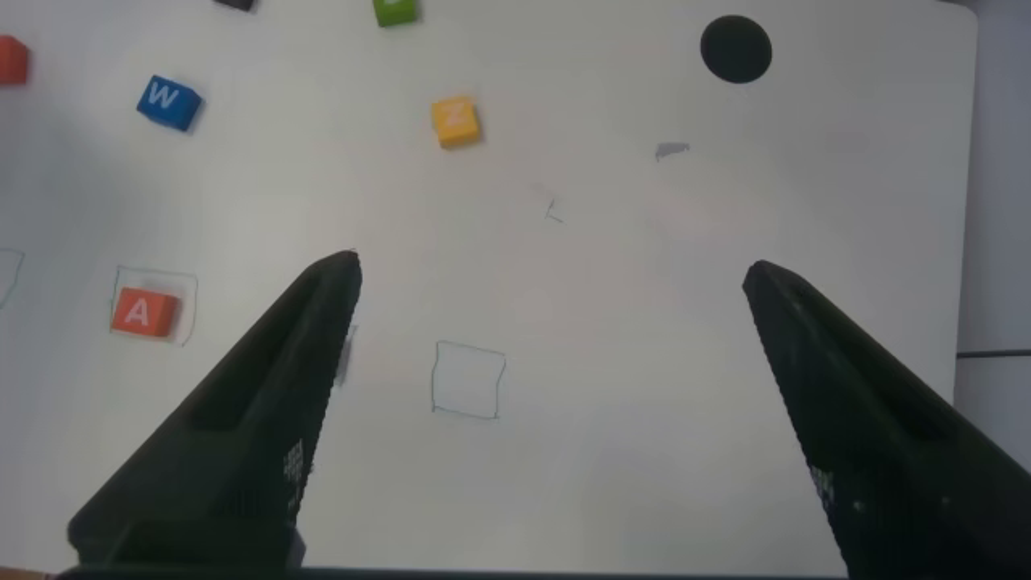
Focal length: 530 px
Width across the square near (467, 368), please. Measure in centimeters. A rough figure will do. about 5 centimeters
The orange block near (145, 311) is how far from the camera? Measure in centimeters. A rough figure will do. about 35 centimeters
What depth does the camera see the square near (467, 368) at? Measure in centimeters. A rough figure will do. about 37 centimeters
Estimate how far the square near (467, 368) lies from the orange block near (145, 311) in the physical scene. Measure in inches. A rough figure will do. about 9 inches
